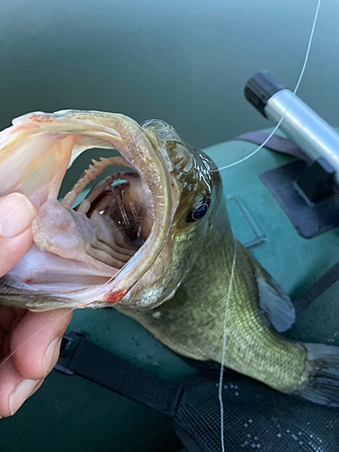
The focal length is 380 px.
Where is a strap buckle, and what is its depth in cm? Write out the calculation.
Position in the image: (69, 350)
Endpoints: (61, 371), (78, 330)
Apparent size = √((78 - 61)² + (371 - 330)²) = 44 px
Actual size ≈ 3.6 cm
Depth = focal length × actual size / apparent size = 380 × 3.6 / 44 = 31.1 cm
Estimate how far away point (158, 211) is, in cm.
18.7
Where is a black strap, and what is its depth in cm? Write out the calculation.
Position in the image: (118, 376)
Endpoints: (61, 352), (176, 404)
Apparent size = √((176 - 61)² + (404 - 352)²) = 126 px
Actual size ≈ 10.0 cm
Depth = focal length × actual size / apparent size = 380 × 10.0 / 126 = 30.2 cm
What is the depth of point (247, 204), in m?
0.372
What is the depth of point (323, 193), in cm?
35.7
